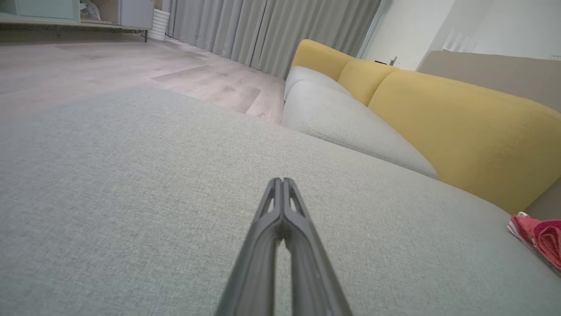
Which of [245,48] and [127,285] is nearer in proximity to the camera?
[127,285]

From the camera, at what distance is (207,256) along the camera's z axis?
0.17 meters

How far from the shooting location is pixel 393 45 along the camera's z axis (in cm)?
222.4

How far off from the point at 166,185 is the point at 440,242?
0.35m

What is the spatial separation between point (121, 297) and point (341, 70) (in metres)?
2.92

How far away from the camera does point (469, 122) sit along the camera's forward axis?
760 mm

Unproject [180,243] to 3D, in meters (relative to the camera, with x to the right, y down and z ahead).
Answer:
(-0.082, 0.062, 0.173)

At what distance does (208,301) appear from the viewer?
5.87 inches

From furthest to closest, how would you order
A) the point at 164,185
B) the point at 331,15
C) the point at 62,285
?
the point at 331,15
the point at 164,185
the point at 62,285

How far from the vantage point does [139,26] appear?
2.19 m

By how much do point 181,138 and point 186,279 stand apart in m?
0.19

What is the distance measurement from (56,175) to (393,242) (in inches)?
13.95

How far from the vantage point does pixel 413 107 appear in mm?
1099

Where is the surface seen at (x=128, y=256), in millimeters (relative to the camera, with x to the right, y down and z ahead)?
(-112, 65, 154)

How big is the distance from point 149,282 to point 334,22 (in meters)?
3.84

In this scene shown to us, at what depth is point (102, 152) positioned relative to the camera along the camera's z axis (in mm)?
225

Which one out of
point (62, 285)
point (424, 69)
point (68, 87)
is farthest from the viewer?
point (424, 69)

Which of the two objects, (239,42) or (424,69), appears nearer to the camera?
(424,69)

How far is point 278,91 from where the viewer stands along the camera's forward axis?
8.403 feet

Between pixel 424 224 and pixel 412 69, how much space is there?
1936 mm

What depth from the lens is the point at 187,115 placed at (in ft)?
1.18

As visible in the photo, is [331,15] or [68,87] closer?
[68,87]

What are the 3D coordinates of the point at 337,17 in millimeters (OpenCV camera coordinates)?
(837, -2210, 3107)
